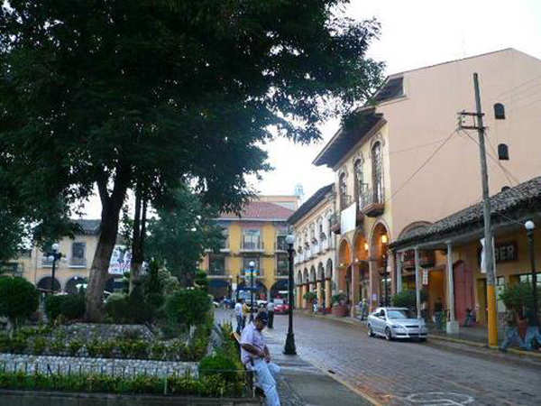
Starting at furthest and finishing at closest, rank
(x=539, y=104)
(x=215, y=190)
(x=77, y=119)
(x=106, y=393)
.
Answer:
(x=539, y=104) > (x=215, y=190) > (x=77, y=119) > (x=106, y=393)

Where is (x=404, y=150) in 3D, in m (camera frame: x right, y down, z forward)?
(7.85, -3.09, 35.62)

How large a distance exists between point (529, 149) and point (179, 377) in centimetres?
3082

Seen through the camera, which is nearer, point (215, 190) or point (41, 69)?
point (41, 69)

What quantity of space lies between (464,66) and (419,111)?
369 centimetres

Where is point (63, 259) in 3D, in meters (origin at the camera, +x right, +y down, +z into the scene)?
(-21.68, 5.90, 63.69)

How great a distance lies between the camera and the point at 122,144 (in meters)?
10.8

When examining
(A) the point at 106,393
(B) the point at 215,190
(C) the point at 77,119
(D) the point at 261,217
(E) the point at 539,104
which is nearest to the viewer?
(A) the point at 106,393

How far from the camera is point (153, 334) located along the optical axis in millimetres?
14531

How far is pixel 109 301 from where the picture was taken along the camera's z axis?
16.8 m

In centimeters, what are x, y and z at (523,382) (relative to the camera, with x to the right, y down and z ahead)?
(555, 395, 1334)

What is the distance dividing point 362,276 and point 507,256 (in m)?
18.2

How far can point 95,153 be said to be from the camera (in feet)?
33.8

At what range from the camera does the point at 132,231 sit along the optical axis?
23.0 m

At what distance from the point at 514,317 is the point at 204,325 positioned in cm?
1117

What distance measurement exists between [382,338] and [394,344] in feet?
9.33

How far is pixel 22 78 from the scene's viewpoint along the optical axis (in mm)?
10148

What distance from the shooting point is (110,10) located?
11.6 metres

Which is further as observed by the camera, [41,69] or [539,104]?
[539,104]

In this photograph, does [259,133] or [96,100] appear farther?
[259,133]

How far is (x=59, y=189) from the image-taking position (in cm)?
1227

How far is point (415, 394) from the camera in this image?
11648 millimetres

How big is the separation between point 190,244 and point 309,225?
20520 millimetres
